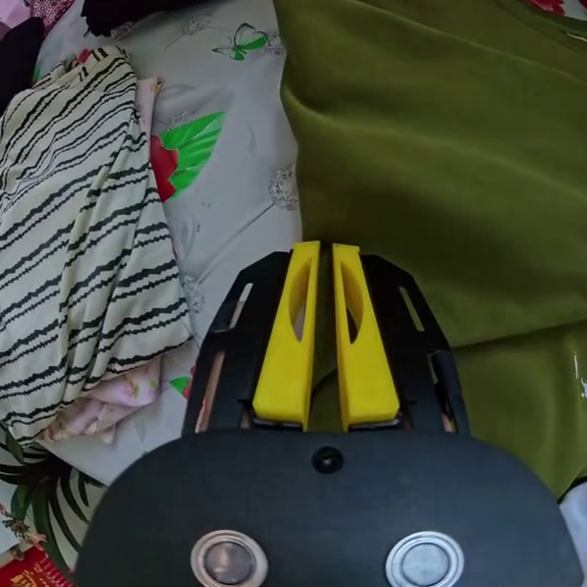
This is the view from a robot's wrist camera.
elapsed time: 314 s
Please tell me the depth of the point at (x=489, y=159) as seen from the camera. Report lengths in cm. Number only.
Answer:
14.4
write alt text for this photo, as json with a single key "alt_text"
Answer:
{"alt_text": "a black gripper with yellow fingers above a patterned sheet, with green fabric on the right and striped fabric on the left"}
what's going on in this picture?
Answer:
a black gripper with two yellow fingers is held over a patterned sheet with some clothes or fabrics laid out on it, including a plain green one and a black and white striped one.
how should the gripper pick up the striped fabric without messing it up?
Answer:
slide one jaw under a folded edge, pinch the layers together gently and lift slowly so the folds stay in place.
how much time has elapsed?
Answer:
314 seconds have elapsed.
